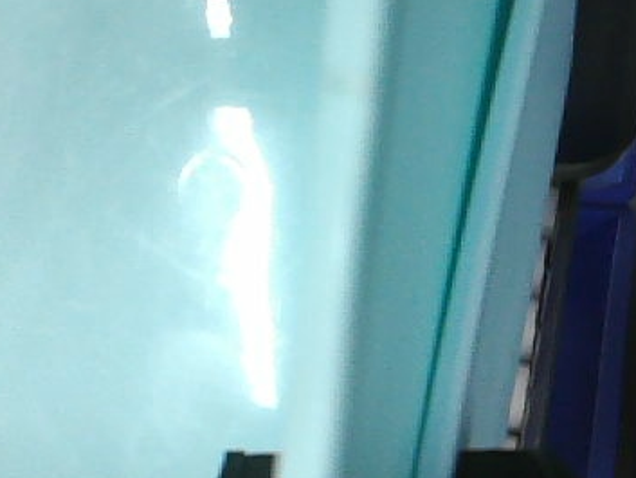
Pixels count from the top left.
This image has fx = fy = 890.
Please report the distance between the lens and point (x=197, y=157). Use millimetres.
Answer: 197 millimetres
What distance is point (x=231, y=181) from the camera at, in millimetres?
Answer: 195 millimetres
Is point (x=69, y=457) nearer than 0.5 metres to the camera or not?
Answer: yes
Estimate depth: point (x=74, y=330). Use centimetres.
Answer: 21 centimetres
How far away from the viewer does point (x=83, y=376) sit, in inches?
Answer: 8 inches
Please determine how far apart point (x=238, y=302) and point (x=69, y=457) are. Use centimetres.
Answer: 6 centimetres
